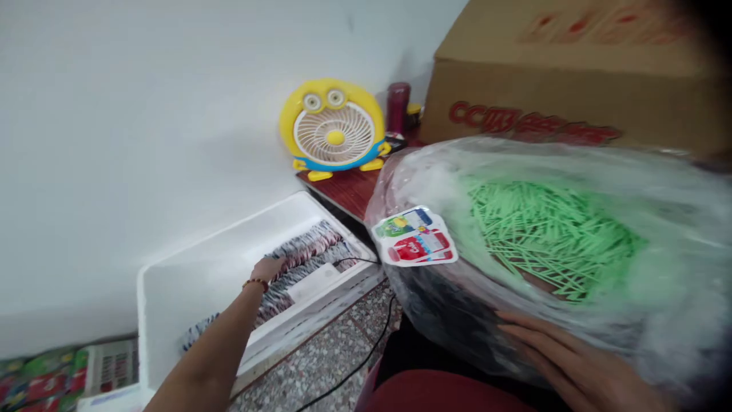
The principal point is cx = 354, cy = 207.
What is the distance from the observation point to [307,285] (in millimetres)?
481

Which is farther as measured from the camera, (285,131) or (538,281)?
(285,131)

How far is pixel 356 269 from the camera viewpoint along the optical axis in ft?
1.470

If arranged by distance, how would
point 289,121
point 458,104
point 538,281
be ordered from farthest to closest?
point 458,104, point 289,121, point 538,281

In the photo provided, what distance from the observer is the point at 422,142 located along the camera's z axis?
61.8 cm

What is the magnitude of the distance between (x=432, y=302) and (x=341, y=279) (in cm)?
20.6

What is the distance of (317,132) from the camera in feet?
1.318

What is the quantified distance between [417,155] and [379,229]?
0.712 ft

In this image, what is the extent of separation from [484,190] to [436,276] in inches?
10.16

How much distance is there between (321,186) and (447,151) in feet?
1.110

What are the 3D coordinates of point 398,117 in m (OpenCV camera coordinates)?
(0.138, -0.374, 0.562)

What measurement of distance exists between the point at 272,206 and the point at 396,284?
0.547 meters

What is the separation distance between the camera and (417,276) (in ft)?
1.164

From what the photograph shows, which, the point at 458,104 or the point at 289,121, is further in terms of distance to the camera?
the point at 458,104

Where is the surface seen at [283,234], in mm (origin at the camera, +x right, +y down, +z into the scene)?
(-271, 141, 689)

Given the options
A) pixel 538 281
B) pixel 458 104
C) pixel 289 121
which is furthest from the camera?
pixel 458 104

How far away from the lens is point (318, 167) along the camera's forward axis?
0.501 m

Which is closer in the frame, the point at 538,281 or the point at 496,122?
the point at 538,281

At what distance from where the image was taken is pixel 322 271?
0.520m

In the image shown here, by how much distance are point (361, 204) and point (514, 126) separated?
1.277 feet

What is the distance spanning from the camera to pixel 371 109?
0.385m

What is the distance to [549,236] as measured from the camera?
1.127ft

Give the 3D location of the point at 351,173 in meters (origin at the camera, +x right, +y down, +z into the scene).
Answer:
(-0.008, -0.139, 0.553)
